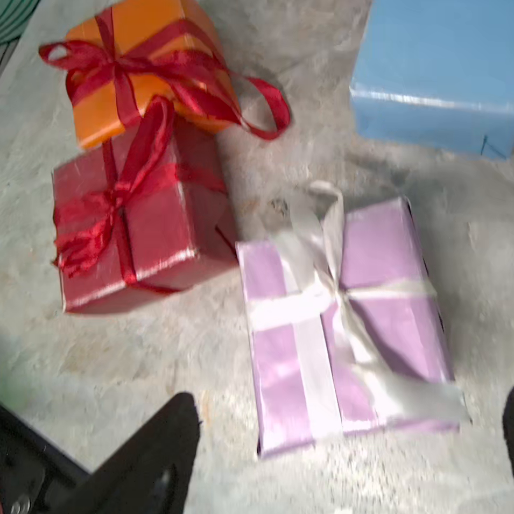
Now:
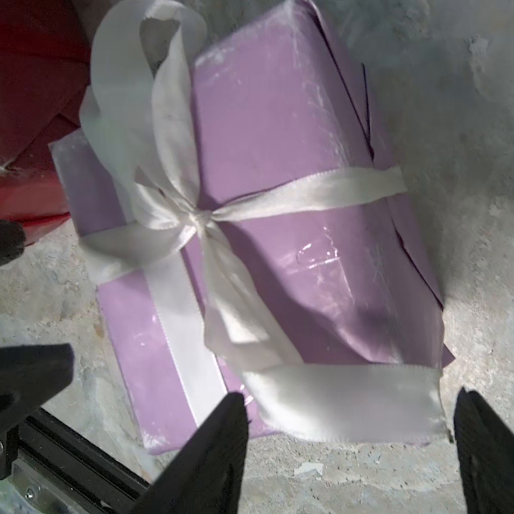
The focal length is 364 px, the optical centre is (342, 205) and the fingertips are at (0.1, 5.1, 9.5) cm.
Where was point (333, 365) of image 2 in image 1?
[409, 380]
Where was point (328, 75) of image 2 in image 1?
[413, 234]
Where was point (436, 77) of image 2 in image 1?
[450, 238]
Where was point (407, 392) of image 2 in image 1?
[449, 396]
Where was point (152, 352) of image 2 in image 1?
[285, 376]
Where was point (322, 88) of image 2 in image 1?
[411, 240]
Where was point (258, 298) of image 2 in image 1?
[370, 340]
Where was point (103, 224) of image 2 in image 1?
[271, 293]
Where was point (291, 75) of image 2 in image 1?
[398, 233]
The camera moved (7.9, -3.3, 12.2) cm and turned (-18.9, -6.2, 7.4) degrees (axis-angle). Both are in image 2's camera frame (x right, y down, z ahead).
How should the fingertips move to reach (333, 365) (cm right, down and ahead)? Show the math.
Same point in image 1: (409, 380)
Lens distortion: small, but non-square pixels can throw off triangulation
Depth by eye ~ 11.5 cm
Right of the camera ~ -0.3 cm
Down from the camera ~ 4.7 cm
From the fingertips = (right, down, depth) - fingertips = (-0.3, 4.7, 11.5) - (0.1, 5.1, 9.5) = (-0.4, -0.4, 2.0) cm
Between the fingers? no
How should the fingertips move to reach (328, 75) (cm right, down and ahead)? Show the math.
Same point in image 1: (413, 234)
Lens distortion: small
Corrected for the turn = (413, 234) rotated by (18.9, 6.2, -7.4) degrees = (454, 98)
Disparity in x = 454 - 328 = 126 px
Pixels from centre = 454 - 342 = 112 px
Depth = (focal length * move right - pixels from centre * move ahead) / disparity = (364 * 7.9 - 112 * 12.2) / 126 = (2875.6 - 1366.4) / 126 = 1509.2 / 126 = 12.0 cm
Right of the camera ~ -0.5 cm
Down from the camera ~ -4.0 cm
From the fingertips = (right, down, depth) - fingertips = (-0.5, -4.0, 12.0) - (0.1, 5.1, 9.5) = (-0.6, -9.1, 2.5) cm
Between the fingers? no
